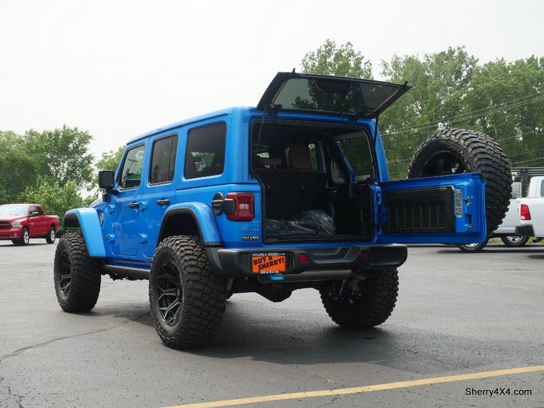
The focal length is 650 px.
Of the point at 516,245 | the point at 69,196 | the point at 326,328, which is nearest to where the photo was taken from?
the point at 326,328

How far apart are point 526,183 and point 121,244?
588 inches

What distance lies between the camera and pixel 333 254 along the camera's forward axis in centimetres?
571

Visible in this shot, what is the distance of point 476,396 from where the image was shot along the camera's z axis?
14.0ft

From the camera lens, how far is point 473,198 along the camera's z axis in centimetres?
539

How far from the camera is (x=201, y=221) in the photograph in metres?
5.54

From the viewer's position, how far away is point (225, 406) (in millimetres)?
4055

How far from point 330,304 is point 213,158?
2.31m

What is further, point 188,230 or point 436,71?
point 436,71

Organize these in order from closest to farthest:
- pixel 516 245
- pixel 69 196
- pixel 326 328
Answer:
pixel 326 328, pixel 516 245, pixel 69 196

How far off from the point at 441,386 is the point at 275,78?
2.75 meters

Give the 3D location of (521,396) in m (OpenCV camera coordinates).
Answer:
(1.63, 1.26, 4.24)

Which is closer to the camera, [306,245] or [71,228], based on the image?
[306,245]

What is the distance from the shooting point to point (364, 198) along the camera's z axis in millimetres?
6352

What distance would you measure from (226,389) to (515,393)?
1.94 m

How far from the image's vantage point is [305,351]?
5.75 m

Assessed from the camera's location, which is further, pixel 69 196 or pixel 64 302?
pixel 69 196

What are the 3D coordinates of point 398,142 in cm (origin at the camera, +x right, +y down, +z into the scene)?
(1292, -631, 6644)

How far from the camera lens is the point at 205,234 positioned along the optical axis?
5.48 meters

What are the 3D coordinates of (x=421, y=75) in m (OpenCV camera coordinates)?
(16.40, -14.02, 70.94)

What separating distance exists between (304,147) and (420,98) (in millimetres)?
67581

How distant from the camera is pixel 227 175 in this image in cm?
561

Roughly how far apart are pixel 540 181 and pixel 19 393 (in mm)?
14652
